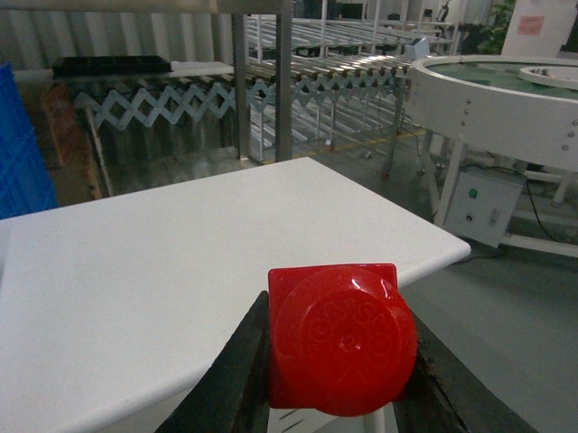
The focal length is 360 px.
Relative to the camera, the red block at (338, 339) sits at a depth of seven centimetres.
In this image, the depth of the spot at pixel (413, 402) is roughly seven centimetres.
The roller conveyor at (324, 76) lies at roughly two hundred two centimetres from the camera.
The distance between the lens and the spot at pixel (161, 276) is fifty-two centimetres.
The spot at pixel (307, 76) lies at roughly one hundred ninety-seven centimetres from the camera.
